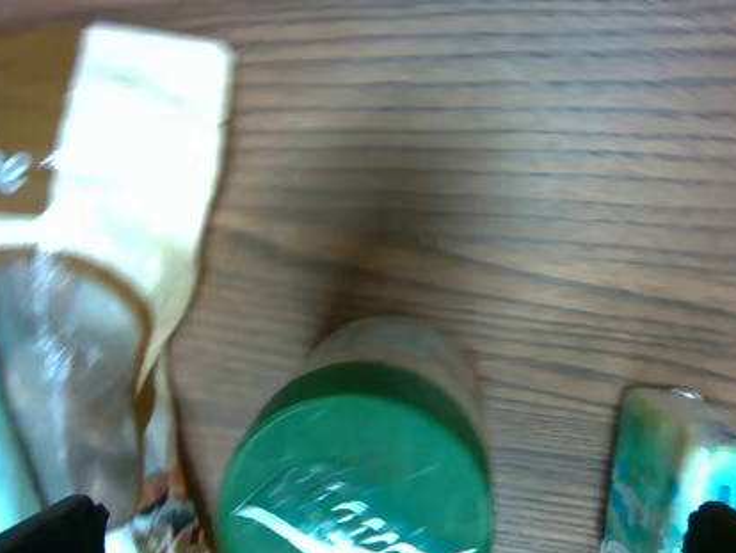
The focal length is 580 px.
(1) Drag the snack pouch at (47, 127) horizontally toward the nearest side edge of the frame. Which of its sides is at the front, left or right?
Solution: left
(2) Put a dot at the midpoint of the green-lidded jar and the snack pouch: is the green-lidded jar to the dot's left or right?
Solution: right
